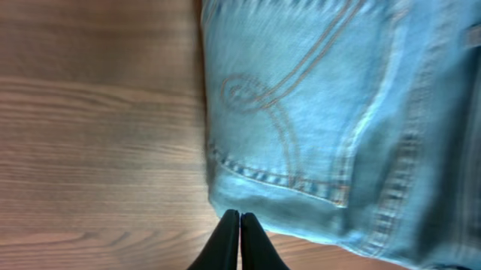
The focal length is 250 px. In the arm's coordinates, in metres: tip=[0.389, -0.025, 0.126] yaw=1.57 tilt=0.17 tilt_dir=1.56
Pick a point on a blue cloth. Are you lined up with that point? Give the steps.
Blue cloth: pixel (316, 123)
Spot straight below the gripper: (218, 125)
Gap right in the image ~ 0.068 m
Gap up in the image ~ 0.005 m
Image right, in the arm's axes = (cos(yaw), sin(yaw)) = (cos(1.57), sin(1.57)) = (0.001, 1.000)
Image up, in the arm's axes = (-sin(yaw), cos(yaw)) = (-1.000, 0.001)
Move = gap right * image right + gap up * image up = 0.068 * (0.001, 1.000) + 0.005 * (-1.000, 0.001) = (-0.005, 0.068) m
New position = tip + move = (0.389, -0.025) + (-0.005, 0.068) = (0.384, 0.043) m
Distance to move = sqrt((-0.005)**2 + 0.068**2) = 0.068 m
Lined up (within 0.02 m)? 0.068 >= 0.02, so no
